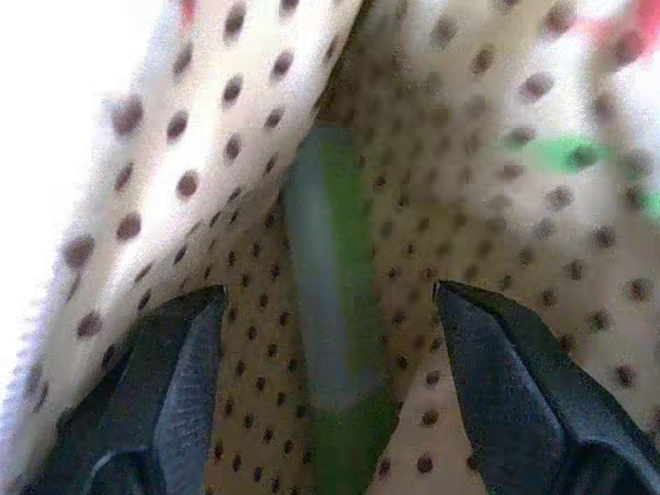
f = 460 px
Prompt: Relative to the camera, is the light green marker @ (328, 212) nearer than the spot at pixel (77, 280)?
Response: no

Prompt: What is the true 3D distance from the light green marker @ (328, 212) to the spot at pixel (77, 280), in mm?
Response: about 83 mm

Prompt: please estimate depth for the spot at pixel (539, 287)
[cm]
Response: about 10.2 cm

